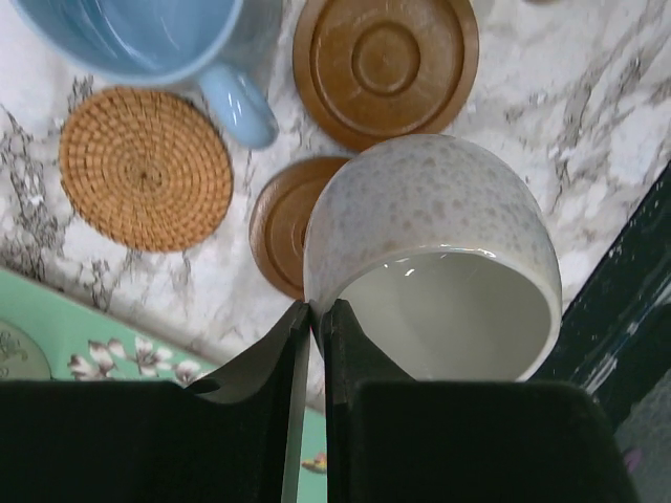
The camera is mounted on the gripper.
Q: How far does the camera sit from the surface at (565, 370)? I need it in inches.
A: 14.2 inches
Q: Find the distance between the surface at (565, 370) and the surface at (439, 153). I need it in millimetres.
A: 311 millimetres
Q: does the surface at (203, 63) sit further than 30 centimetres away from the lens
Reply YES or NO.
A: NO
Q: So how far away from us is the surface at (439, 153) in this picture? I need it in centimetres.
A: 13.7 centimetres
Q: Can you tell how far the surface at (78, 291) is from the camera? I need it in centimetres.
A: 29.7 centimetres
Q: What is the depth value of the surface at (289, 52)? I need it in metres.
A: 0.241 metres
